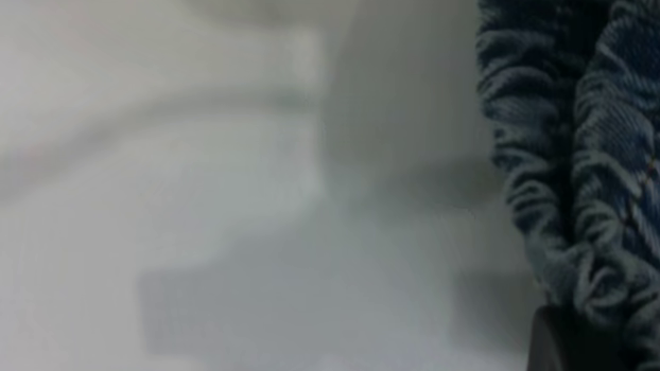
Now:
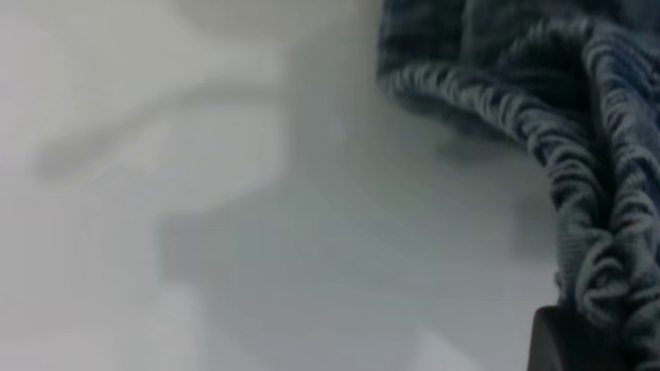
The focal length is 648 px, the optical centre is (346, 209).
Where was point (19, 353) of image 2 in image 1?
out of view
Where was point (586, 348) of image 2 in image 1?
on the gripper
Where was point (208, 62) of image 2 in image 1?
out of view
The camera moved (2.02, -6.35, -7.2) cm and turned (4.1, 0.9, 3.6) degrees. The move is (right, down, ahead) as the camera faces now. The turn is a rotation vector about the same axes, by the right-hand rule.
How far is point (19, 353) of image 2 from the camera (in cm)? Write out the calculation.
Same point in image 1: out of view, so can't triangulate
Depth ≈ 18.7 cm
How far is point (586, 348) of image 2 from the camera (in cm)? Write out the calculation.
Same point in image 1: it moves with the camera, so can't triangulate
Depth ≈ 10.9 cm
